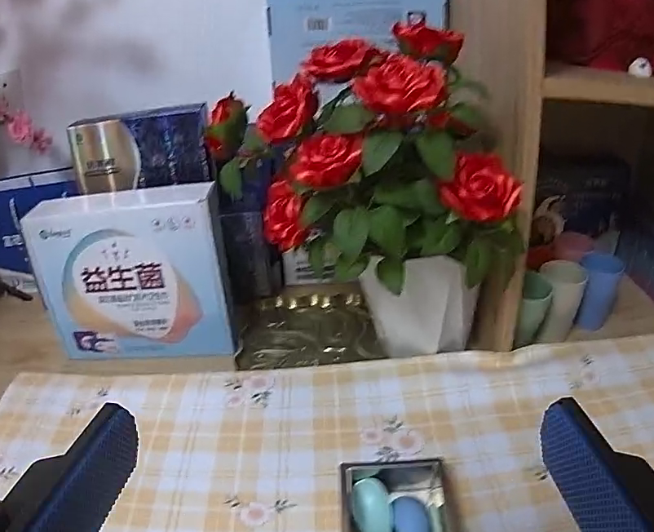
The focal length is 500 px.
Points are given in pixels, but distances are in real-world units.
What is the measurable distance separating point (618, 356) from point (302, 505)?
18.16 inches

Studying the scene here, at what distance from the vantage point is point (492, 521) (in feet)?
1.338

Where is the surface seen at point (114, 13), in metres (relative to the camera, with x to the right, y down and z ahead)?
(-0.367, -0.432, 0.731)

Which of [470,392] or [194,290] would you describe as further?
[194,290]

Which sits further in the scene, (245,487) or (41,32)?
(41,32)

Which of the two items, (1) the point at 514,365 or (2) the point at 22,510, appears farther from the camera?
(1) the point at 514,365

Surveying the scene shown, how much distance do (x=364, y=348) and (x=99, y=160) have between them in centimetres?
47.3

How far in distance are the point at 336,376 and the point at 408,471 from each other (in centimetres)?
19.4

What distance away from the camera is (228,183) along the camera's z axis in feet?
1.796

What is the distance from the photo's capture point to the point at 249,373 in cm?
62.4

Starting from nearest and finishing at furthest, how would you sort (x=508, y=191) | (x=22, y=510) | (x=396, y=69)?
(x=22, y=510) → (x=396, y=69) → (x=508, y=191)

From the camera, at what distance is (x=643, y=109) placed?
2.598 feet

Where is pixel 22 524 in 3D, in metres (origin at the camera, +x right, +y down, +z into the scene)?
(-0.051, 0.043, 0.064)

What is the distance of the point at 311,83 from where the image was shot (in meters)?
0.470

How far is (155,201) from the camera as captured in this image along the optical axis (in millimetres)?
604

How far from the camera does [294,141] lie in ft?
1.560

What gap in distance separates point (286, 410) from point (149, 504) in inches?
7.63

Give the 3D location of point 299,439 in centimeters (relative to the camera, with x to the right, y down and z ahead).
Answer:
(-3.0, 18.8, 52.3)

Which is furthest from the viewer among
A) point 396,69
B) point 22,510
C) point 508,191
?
point 508,191

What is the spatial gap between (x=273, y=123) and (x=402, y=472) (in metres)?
0.355

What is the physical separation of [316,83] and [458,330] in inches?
13.53

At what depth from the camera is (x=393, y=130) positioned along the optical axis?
43.2 centimetres

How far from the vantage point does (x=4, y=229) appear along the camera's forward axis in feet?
2.645
